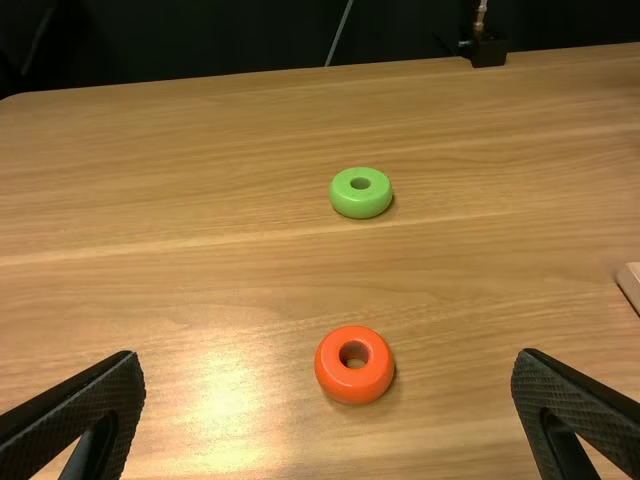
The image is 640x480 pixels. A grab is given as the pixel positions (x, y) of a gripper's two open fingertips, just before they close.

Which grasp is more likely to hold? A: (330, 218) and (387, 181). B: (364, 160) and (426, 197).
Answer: A

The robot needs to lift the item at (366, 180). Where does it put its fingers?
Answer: [[317, 198], [404, 199]]

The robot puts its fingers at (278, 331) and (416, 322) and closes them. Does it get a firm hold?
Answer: No

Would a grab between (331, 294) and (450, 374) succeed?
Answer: No

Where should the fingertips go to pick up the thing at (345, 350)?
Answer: [[296, 369], [411, 373]]

